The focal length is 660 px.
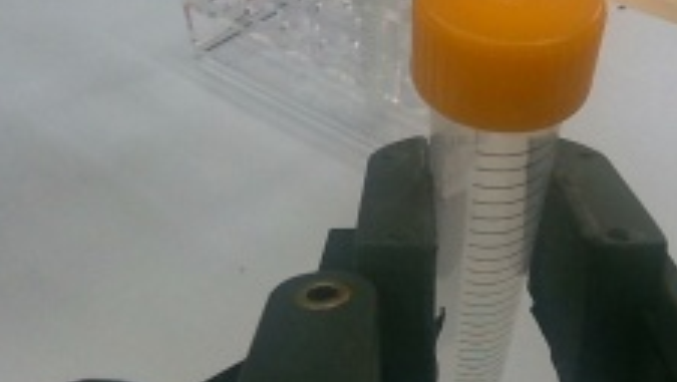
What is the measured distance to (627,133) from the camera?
296mm

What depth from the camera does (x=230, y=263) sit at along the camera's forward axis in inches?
9.95

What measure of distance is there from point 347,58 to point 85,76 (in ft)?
0.470

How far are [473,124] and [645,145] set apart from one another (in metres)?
0.261

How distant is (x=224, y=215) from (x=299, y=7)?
93 mm

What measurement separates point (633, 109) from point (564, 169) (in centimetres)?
25.2

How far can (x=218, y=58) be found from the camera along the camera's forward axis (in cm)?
35.4

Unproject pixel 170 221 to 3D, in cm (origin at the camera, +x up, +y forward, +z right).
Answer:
(-1.2, 27.1, -6.5)

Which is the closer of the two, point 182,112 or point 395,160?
point 395,160

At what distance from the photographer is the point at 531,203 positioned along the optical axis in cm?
7.7

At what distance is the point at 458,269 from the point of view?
0.087 metres

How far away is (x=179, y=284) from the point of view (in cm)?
24.7

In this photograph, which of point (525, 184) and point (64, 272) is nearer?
point (525, 184)

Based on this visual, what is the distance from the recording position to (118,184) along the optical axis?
288mm

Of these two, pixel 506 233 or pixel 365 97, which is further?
pixel 365 97

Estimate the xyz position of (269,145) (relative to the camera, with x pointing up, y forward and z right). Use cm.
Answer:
(2.0, 30.2, -3.0)

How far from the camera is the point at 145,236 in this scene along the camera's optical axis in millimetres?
265

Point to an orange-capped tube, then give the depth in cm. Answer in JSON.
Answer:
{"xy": [491, 184], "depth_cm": 7.3}
